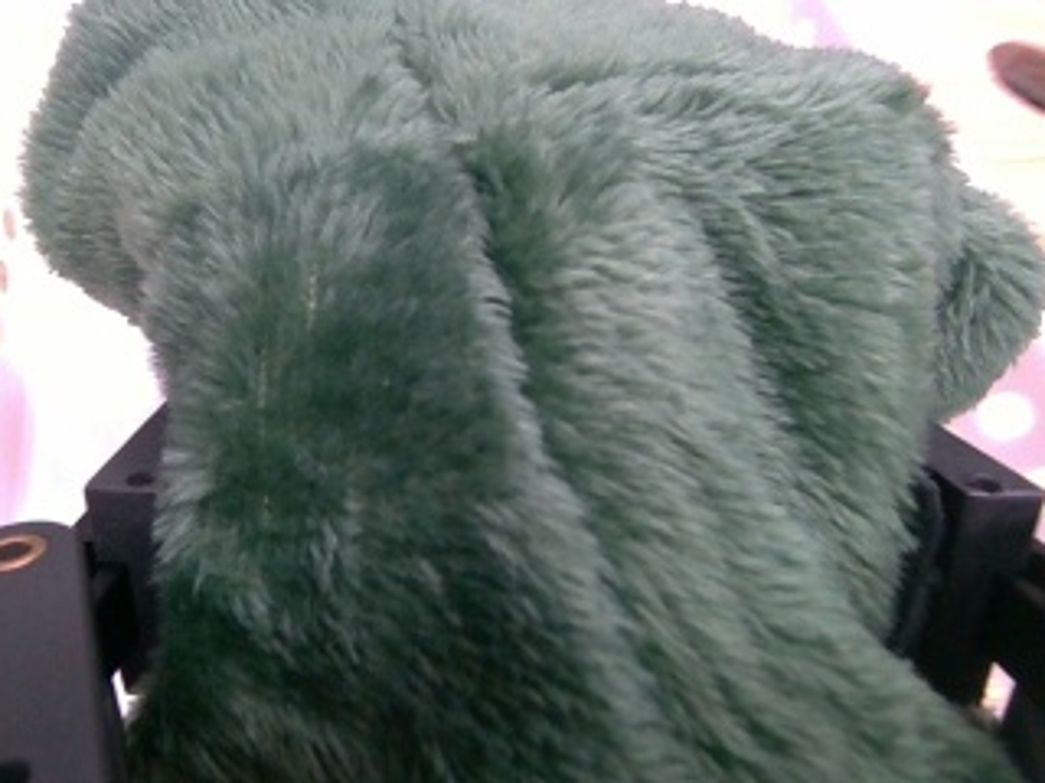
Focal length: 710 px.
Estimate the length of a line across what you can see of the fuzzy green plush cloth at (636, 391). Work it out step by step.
True size ≈ 9.0 cm
Edges: (168, 391), (981, 391)
Size in pixels = 981 - 168 = 813 px
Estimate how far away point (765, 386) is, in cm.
6.6
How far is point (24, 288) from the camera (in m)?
0.180
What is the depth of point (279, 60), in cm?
7.5
